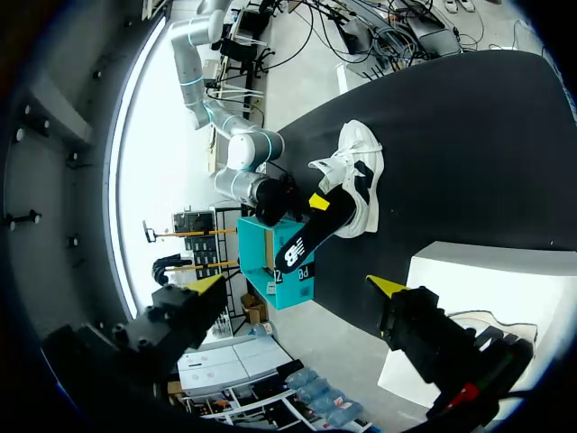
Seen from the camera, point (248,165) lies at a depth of 1.8 feet.
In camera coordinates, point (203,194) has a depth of 9.8 feet.
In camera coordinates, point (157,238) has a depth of 6.7 feet.
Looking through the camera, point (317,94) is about 5.6 feet away.
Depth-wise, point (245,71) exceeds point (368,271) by 8.6 feet.
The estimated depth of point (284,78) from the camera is 7.4 feet.
